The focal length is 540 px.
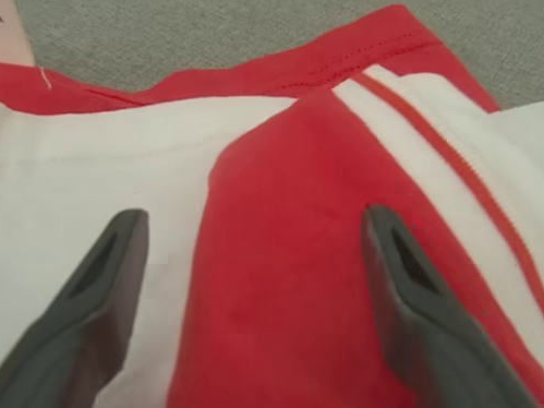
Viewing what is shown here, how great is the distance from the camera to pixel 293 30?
197mm

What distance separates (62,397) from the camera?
0.072 metres

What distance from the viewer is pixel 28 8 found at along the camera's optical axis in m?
0.202

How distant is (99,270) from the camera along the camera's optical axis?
0.094 meters

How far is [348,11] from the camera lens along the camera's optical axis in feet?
0.679

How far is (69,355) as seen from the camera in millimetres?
76

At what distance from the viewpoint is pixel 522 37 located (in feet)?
0.648

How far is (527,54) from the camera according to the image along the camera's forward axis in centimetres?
19.0

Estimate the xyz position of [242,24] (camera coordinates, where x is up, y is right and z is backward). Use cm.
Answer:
(6.6, -1.1, -19.8)

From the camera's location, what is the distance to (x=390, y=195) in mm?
141
